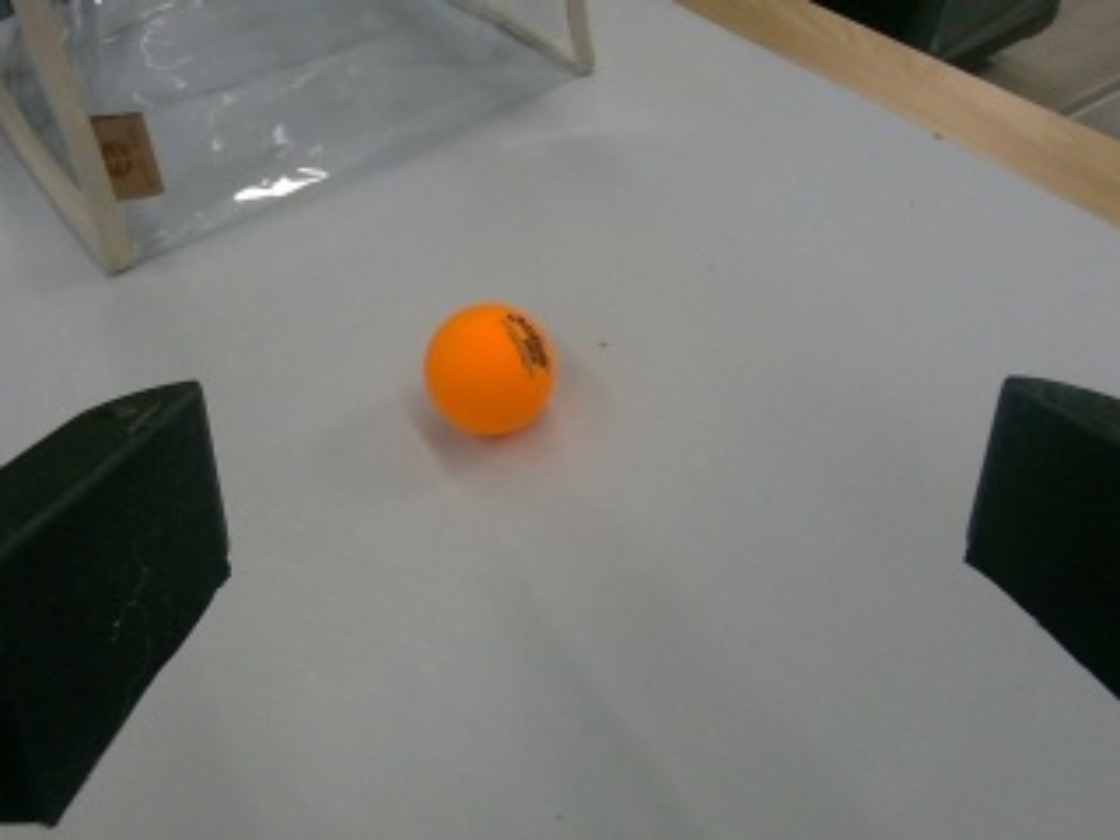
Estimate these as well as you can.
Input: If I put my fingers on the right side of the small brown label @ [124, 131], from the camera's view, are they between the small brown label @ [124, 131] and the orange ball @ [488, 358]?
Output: Yes.
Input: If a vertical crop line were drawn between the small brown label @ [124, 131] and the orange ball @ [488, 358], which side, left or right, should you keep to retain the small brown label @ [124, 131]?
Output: Left.
